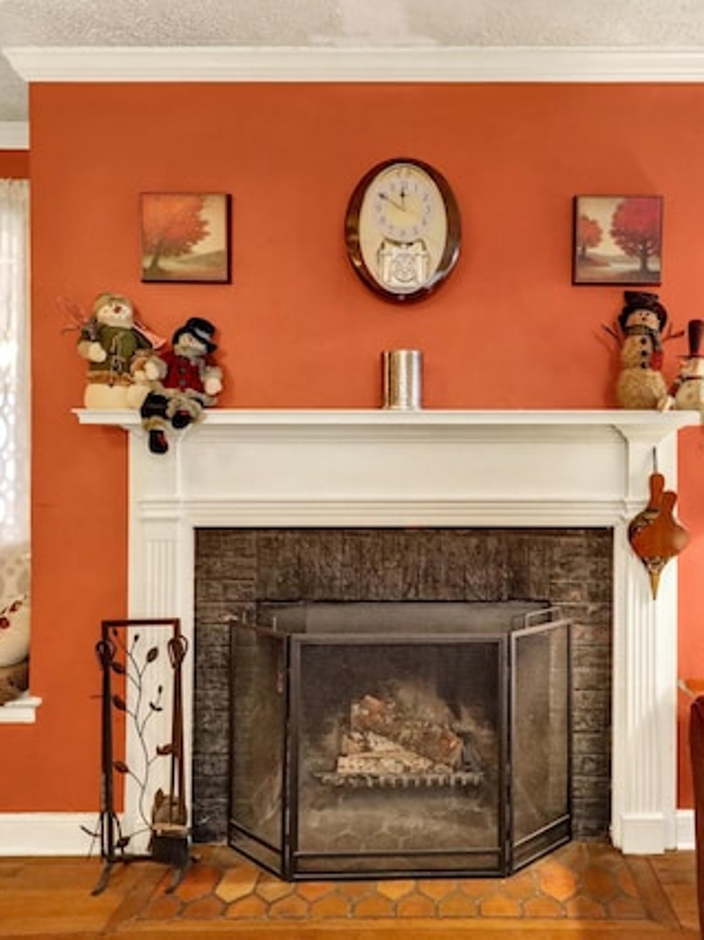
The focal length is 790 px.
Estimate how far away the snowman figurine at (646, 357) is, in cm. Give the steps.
Edge pixels: (643, 291), (642, 410)
Actual span ≈ 36.4 cm
Span in the image = √((643 − 642)² + (410 − 291)²) = 119 px
Depth = focal length × actual span ÷ span in the image = 790 × 36.4 ÷ 119 = 241.6 cm
